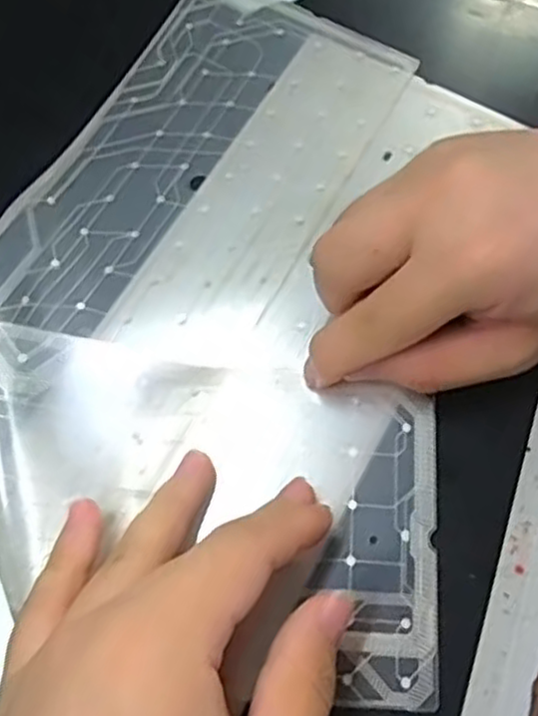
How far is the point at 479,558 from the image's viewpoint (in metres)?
0.249

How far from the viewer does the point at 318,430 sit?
0.265 metres

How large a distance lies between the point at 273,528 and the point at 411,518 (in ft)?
0.214

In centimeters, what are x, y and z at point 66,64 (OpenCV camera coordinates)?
(-9.5, -13.8, 34.5)

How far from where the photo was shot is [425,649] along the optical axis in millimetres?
237

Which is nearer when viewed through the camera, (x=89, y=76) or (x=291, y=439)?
(x=291, y=439)

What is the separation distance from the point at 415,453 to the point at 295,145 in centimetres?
14.0

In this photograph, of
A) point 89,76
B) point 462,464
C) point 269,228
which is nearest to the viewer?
point 462,464

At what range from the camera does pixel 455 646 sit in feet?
0.782

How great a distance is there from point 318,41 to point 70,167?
12.6cm

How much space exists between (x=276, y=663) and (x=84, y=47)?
0.288 meters

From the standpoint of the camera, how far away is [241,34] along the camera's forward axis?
0.332 m

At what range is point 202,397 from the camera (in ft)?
0.893

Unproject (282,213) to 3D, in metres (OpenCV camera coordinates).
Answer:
(0.006, -0.060, 0.301)

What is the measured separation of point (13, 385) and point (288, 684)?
127 millimetres

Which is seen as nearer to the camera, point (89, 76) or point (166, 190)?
point (166, 190)

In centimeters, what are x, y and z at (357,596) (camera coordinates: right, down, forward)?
(3.0, 7.9, 24.4)

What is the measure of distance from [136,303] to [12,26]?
156mm

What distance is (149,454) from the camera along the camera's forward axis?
10.37 inches

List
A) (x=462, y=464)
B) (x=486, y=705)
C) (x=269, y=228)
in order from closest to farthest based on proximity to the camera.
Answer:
(x=486, y=705), (x=462, y=464), (x=269, y=228)

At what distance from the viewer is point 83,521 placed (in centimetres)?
23.9

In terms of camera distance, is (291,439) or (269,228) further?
(269,228)

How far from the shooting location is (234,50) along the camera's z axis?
330mm
